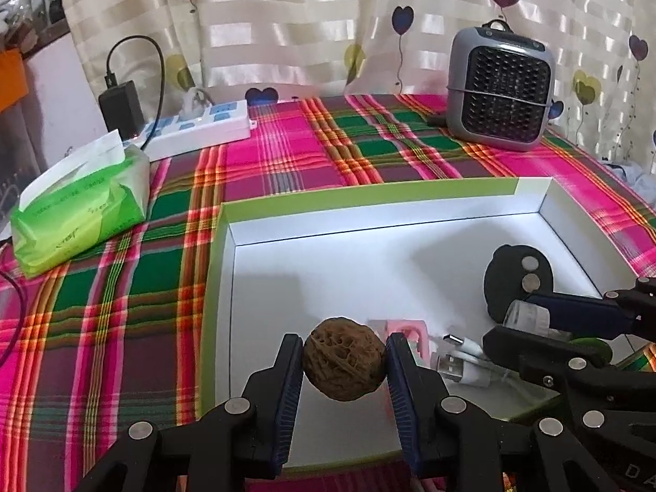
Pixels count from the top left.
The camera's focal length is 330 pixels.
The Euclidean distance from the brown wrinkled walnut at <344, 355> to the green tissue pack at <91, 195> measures 23 cm.
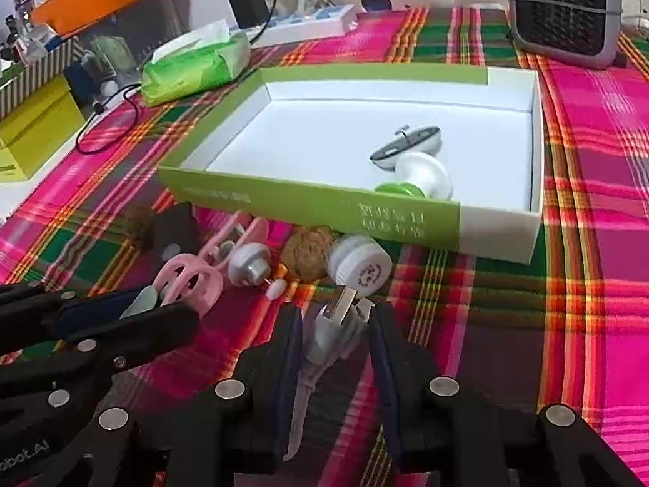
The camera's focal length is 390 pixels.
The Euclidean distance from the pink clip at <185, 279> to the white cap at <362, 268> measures 8 cm.
